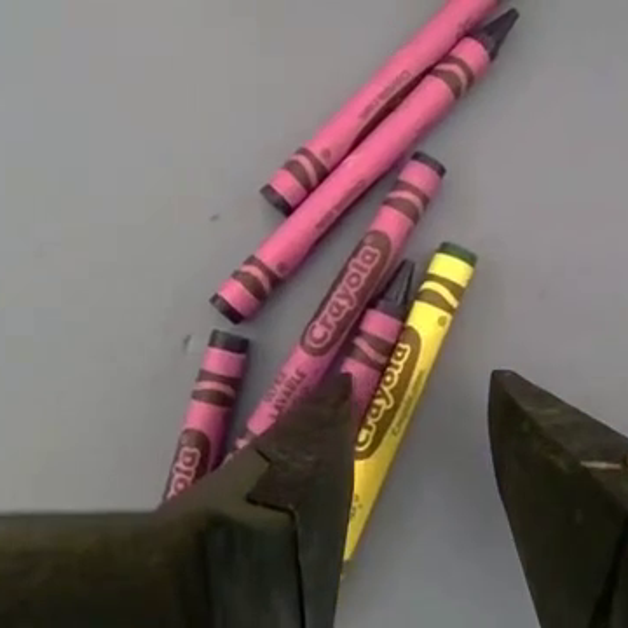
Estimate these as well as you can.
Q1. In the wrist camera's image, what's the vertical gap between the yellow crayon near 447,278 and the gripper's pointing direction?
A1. Up: 0.8 inches

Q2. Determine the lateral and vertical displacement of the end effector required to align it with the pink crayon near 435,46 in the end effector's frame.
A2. Right: 0.2 inches, up: 2.6 inches

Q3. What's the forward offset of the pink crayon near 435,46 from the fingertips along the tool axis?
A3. 1.6 inches

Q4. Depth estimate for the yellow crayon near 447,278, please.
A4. 4.6 inches

